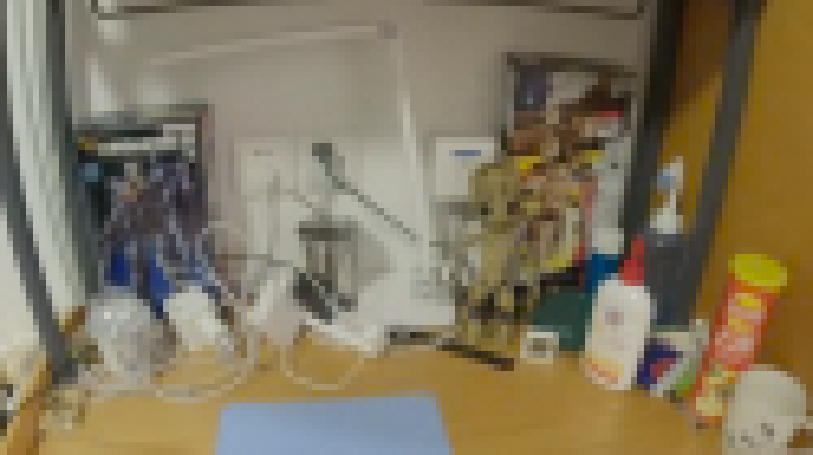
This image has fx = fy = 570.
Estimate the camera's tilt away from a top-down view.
approximately 64 deg
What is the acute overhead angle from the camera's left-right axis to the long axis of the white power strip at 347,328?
approximately 32 deg
